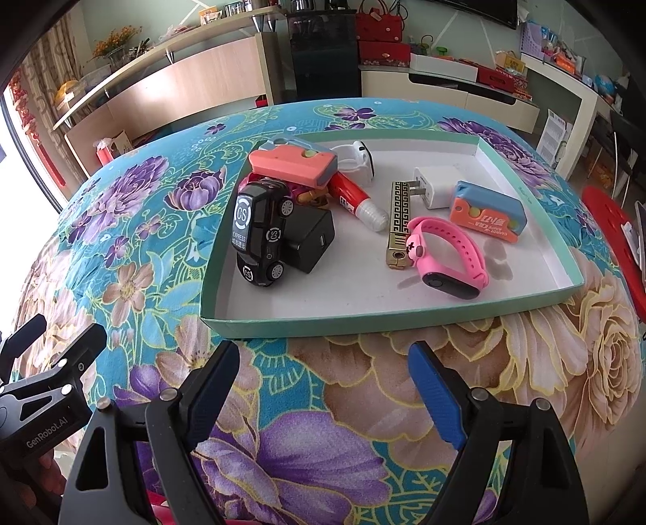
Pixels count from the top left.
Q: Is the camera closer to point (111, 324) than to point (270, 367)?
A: No
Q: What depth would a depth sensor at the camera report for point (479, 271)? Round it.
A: I'd estimate 14 cm.
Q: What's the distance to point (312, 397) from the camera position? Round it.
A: I'd estimate 13 cm.
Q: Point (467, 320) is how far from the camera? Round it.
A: The camera is 14 cm from point (467, 320).
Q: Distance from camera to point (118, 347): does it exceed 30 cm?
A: No
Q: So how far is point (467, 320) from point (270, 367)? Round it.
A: My estimate is 13 cm.
